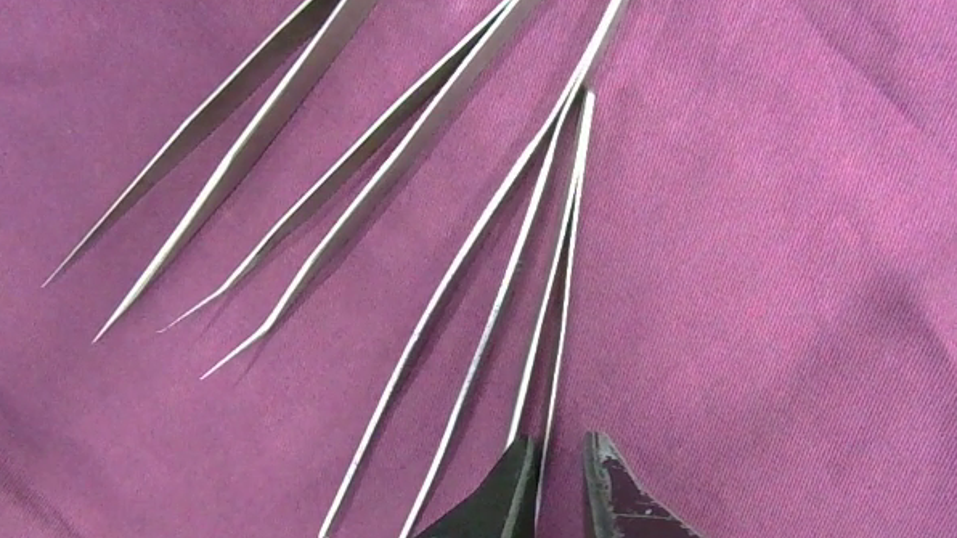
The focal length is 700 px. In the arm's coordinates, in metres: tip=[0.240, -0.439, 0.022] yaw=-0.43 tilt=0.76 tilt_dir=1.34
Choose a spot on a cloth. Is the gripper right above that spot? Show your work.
Cloth: pixel (899, 341)
Spot straight below the gripper: (560, 448)
Offset right in the picture ≈ 0.069 m
Offset up in the picture ≈ 0.024 m
Picture right, in the arm's axes = (cos(yaw), sin(yaw)) = (cos(-0.43), sin(-0.43)) = (0.909, -0.417)
Picture up, in the arm's axes = (-sin(yaw), cos(yaw)) = (0.417, 0.909)
Move = offset right × picture right + offset up × picture up = 0.069 × (0.909, -0.417) + 0.024 × (0.417, 0.909) = (0.073, -0.007) m
Target = tip + move = (0.240, -0.439) + (0.073, -0.007) = (0.313, -0.446) m
Length of the move = √(0.073² + (-0.007)²) = 0.073 m
Lined up (within 0.02 m)? 0.073 ≥ 0.02, so no
